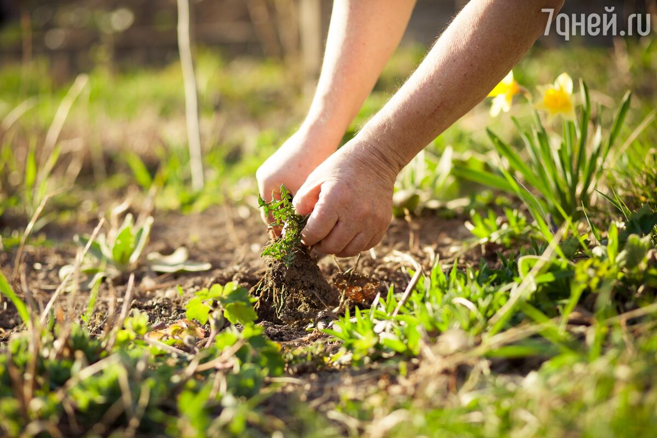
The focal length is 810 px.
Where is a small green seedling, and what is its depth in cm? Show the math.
Position in the image: (127, 253)
Opposite edges: (62, 267), (210, 264)
Apparent size = sqrt((210 - 62)**2 + (267 - 264)**2) = 148 px
Physical size ~ 15.1 cm
Depth = focal length * physical size / apparent size = 810 * 15.1 / 148 = 82.6 cm
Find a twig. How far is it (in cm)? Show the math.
Position in the image: (69, 274)
Opposite edges: (40, 322), (103, 219)
Apparent size = sqrt((103 - 40)**2 + (322 - 219)**2) = 121 px
Physical size ~ 8.8 cm
Depth = focal length * physical size / apparent size = 810 * 8.8 / 121 = 58.9 cm
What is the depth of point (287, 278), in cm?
67.3
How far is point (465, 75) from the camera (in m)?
0.598
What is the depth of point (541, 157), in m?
0.749
